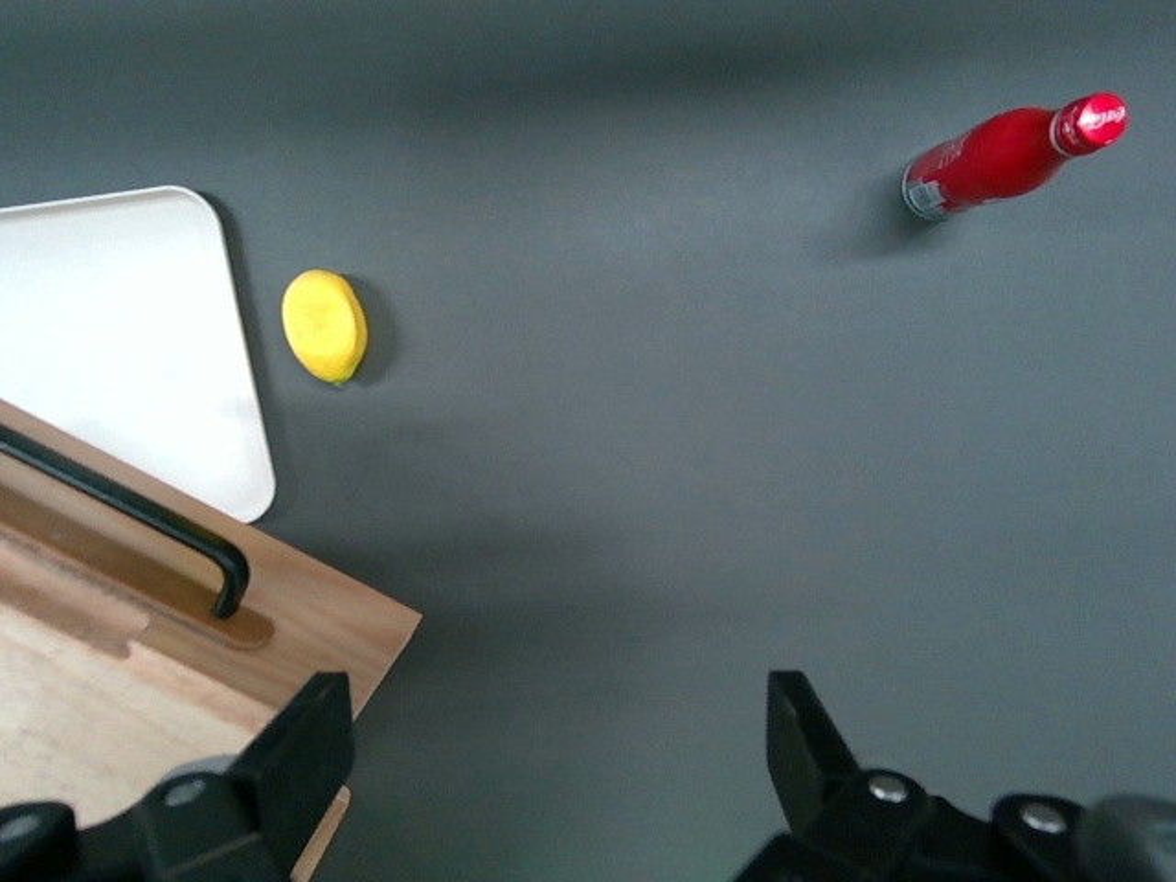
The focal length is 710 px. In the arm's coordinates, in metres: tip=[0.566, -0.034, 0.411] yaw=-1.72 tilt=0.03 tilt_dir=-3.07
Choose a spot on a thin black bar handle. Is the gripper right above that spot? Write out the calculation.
Thin black bar handle: at (19, 445)
Where the gripper would land: (584, 426)
Offset right in the picture ≈ -0.238 m
Offset up in the picture ≈ 0.034 m, ignoring height (the point only appears below the landing spot because of the viewpoint)
Picture right, in the arm's axes = (cos(yaw), sin(yaw)) = (cos(-1.72), sin(-1.72)) = (-0.149, -0.989)
Picture up, in the arm's axes = (-sin(yaw), cos(yaw)) = (0.989, -0.149)
Move = offset right × picture right + offset up × picture up = -0.238 × (-0.149, -0.989) + 0.034 × (0.989, -0.149) = (0.069, 0.230) m
Goal = tip + move = (0.566, -0.034) + (0.069, 0.230) = (0.635, 0.196) m
Distance to move = √(0.069² + 0.230²) = 0.240 m
Lined up (within 0.02 m)? 0.240 ≥ 0.02, so no
